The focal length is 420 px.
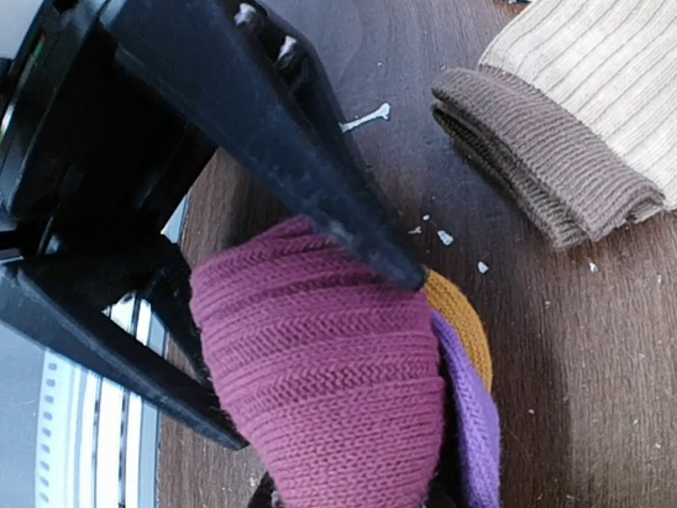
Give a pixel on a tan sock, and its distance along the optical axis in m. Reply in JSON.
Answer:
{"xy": [612, 92], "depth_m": 0.089}

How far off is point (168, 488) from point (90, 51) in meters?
0.155

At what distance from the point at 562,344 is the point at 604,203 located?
0.115ft

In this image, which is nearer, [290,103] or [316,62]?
[290,103]

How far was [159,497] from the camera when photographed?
14.3 cm

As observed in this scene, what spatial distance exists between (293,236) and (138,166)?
5.3 cm

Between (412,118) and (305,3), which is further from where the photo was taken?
(305,3)

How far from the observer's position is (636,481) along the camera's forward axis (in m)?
0.069

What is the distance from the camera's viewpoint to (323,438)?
6.0cm

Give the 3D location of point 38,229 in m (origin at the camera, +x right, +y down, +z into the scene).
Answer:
(-0.074, -0.006, 0.086)

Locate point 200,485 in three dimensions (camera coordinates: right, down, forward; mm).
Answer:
(-51, 86, 134)

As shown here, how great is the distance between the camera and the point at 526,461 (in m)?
0.085

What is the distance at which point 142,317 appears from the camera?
18.2 cm

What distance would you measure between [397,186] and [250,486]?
109 millimetres

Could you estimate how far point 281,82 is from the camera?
6.6 centimetres

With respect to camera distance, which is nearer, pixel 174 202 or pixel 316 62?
pixel 316 62

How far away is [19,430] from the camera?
231 millimetres

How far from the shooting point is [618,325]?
0.274 feet
